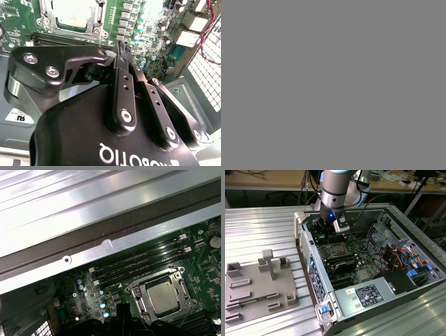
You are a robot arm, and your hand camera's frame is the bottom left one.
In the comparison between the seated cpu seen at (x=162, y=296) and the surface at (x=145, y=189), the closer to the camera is the seated cpu seen at (x=162, y=296).
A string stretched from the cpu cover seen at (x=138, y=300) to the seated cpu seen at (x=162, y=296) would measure 4 centimeters.
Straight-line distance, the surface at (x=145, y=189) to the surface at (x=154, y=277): 16 centimeters.
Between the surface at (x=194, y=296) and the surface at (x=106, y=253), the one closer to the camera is the surface at (x=106, y=253).
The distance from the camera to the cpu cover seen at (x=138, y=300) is 21 centimeters.
